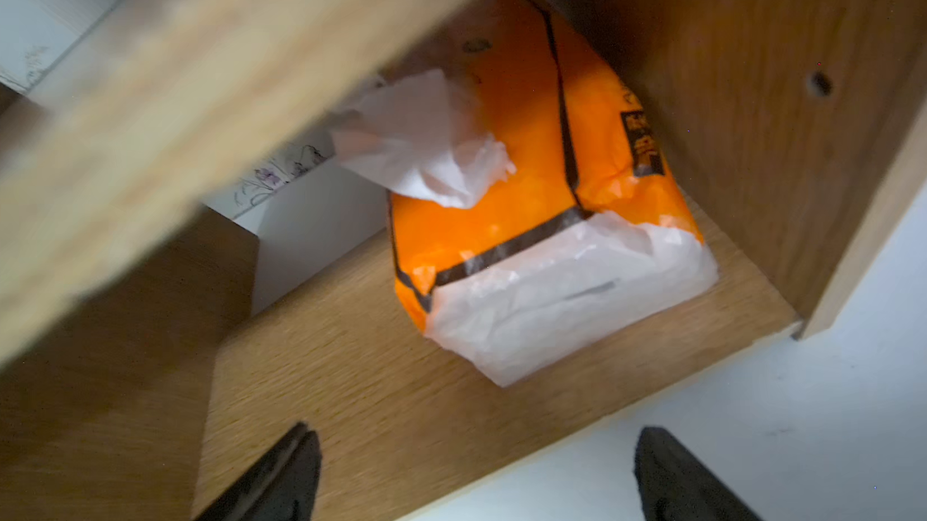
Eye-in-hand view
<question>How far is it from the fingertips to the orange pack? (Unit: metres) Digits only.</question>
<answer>0.100</answer>
